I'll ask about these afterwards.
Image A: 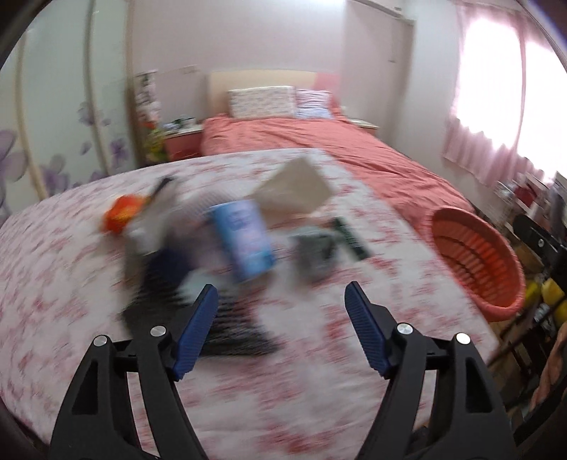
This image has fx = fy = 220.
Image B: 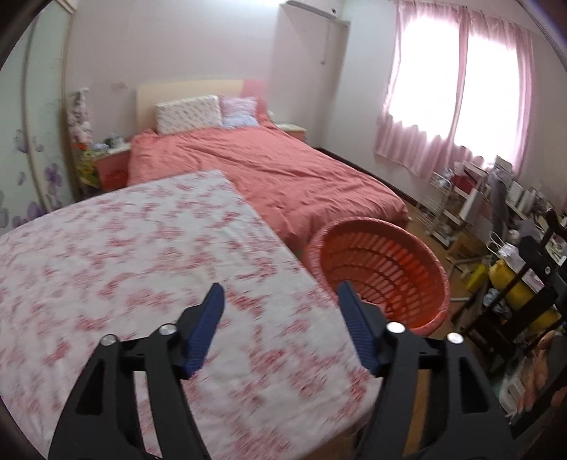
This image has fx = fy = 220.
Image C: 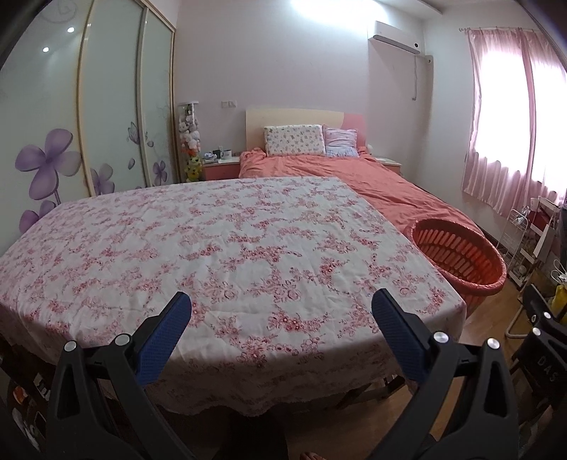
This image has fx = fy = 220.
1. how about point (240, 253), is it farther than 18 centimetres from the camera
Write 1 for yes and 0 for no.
1
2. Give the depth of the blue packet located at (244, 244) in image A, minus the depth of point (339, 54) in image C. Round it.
-182 centimetres
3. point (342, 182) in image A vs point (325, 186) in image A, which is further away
point (342, 182) in image A
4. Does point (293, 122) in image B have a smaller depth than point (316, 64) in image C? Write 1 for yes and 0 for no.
0
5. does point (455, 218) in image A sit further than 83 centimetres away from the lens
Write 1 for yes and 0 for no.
0
